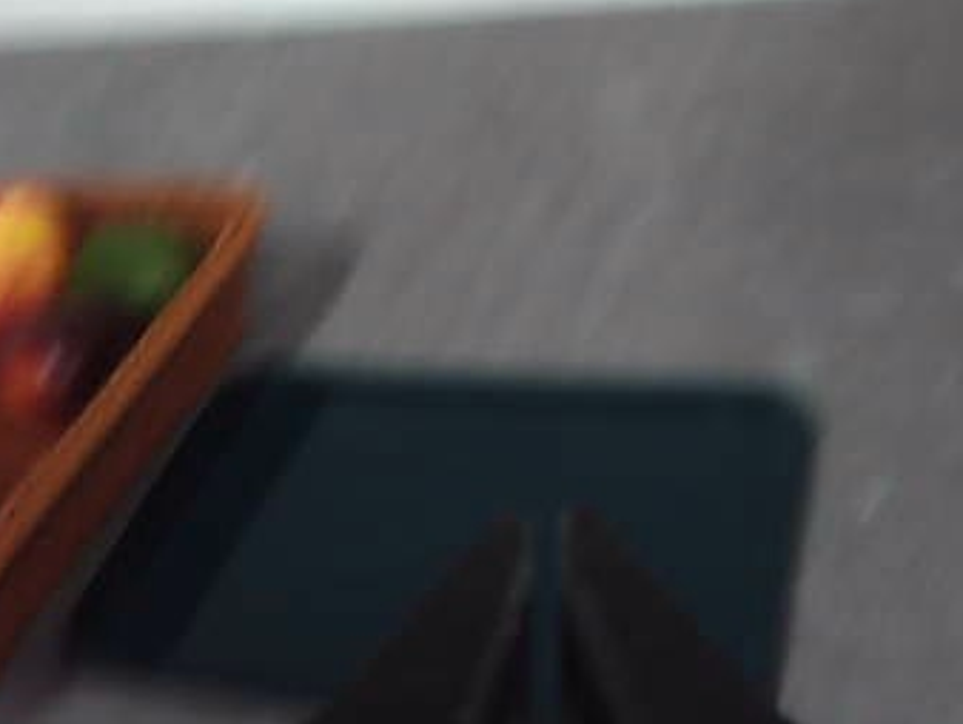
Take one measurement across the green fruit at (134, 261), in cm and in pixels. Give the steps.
Actual span ≈ 4.1 cm
Edge pixels: (124, 307), (144, 224)
Span in pixels = √((144 - 124)² + (307 - 224)²) = 85 px
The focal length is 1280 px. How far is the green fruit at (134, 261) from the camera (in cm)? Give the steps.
Depth = focal length · actual span / span in pixels = 1280 · 4.1 / 85 = 61.7 cm
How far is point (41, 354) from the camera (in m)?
0.536
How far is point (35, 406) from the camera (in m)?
0.534
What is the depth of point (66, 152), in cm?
81.2
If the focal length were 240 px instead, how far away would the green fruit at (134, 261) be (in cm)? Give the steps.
Depth = focal length · actual span / span in pixels = 240 · 4.1 / 85 = 11.6 cm
